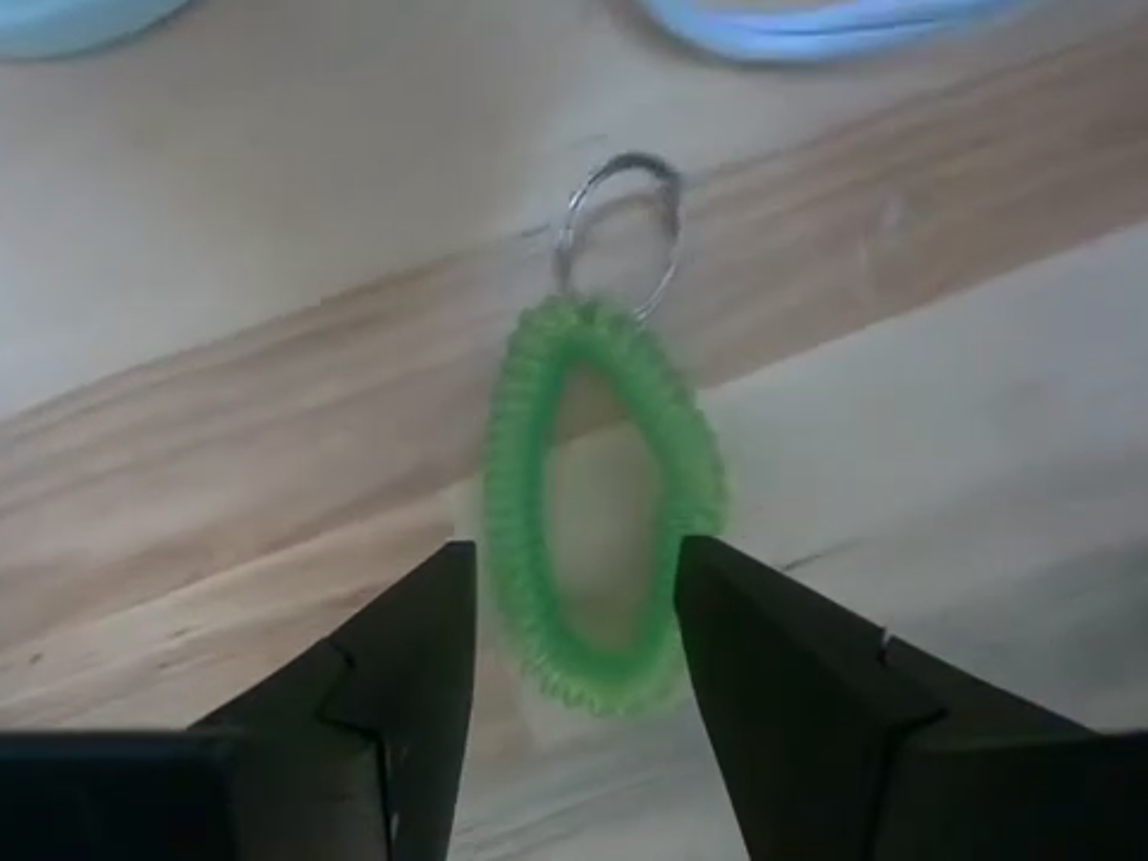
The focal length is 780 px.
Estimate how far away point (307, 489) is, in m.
0.12
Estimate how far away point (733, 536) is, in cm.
11.7
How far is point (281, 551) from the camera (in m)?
0.12
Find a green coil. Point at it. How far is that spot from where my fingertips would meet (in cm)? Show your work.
Where the fingertips would meet: pixel (588, 573), depth ≈ 11.0 cm
Green coil: pixel (572, 333), depth ≈ 11.7 cm
Ahead = object depth - fingertip depth = 11.7 - 11.0 = 0.7 cm
Right of the fingertips ≈ -0.2 cm
Down from the fingertips ≈ -3.5 cm
Distance = sqrt(ahead^2 + right^2 + down^2) = sqrt(0.7^2 + (-0.2)^2 + (-3.5)^2) = 3.6 cm
